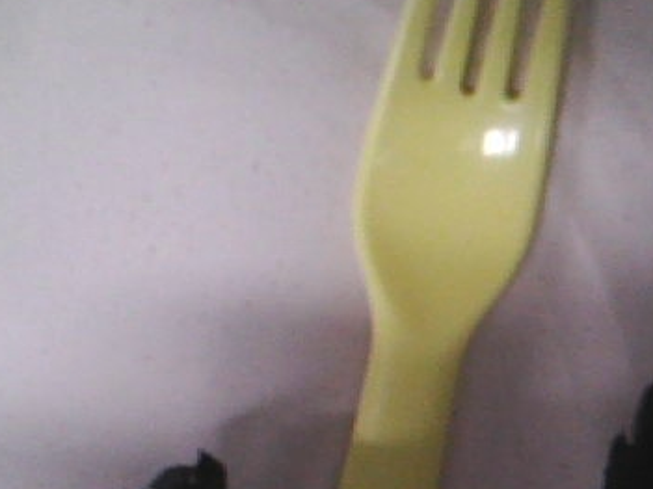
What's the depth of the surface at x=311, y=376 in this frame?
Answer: 0.137 m
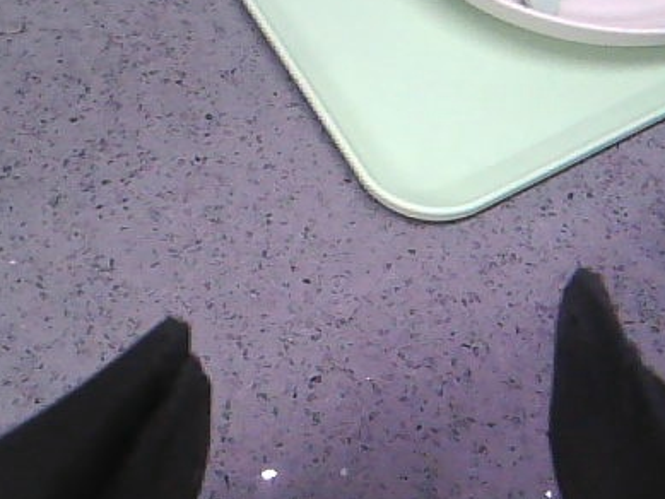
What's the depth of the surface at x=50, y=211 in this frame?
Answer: 0.330 m
